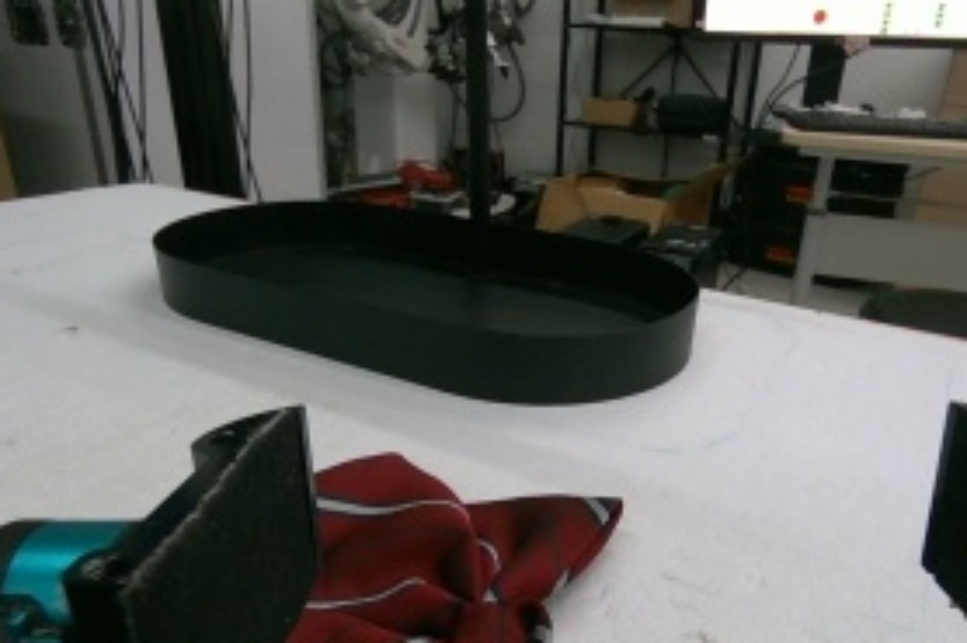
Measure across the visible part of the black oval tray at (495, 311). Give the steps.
Actual size ≈ 25.8 cm
Edges: (158, 263), (691, 339)
Size in pixels = sqrt((691 - 158)^2 + (339 - 263)^2) = 538 px
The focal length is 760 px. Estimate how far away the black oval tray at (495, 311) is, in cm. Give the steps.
Depth = focal length * actual size / size in pixels = 760 * 25.8 / 538 = 36.4 cm
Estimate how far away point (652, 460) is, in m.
0.268
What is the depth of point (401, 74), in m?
2.974
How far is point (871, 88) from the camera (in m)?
2.723
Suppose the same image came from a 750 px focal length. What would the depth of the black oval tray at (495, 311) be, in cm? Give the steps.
Depth = focal length * actual size / size in pixels = 750 * 25.8 / 538 = 36.0 cm
